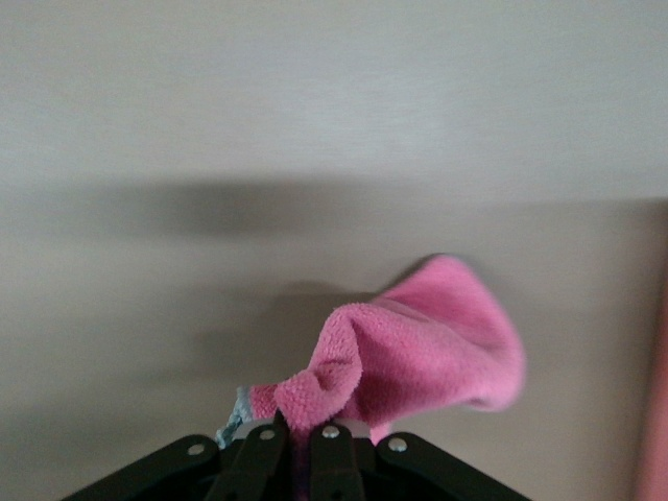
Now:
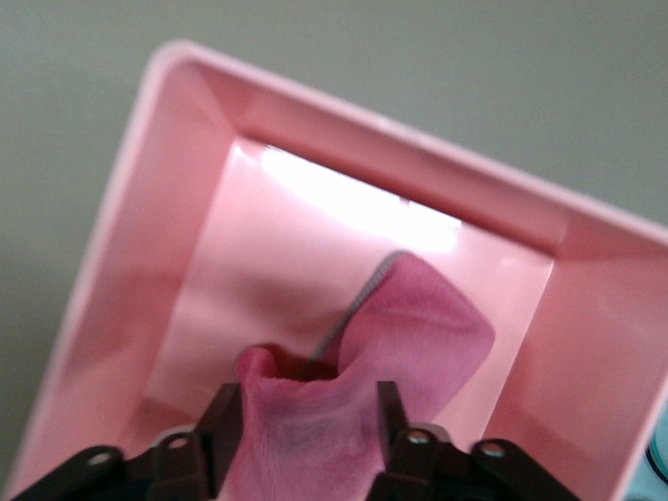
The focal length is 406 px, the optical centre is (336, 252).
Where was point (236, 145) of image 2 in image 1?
out of view
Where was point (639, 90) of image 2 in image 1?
out of view
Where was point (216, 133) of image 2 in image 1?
out of view
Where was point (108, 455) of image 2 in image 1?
on the gripper
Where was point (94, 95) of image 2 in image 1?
[509, 230]
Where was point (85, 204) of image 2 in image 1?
[533, 345]
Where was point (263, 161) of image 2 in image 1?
out of view
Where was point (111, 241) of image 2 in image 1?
out of view
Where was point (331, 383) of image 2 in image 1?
moved
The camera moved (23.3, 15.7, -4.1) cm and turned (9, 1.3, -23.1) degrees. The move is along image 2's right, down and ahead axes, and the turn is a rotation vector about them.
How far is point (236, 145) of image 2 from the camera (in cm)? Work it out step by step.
In image 1: out of view, so can't triangulate
Depth by eye ≈ 25.4 cm
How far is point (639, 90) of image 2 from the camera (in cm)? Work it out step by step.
In image 1: out of view, so can't triangulate
Depth by eye ≈ 25.8 cm
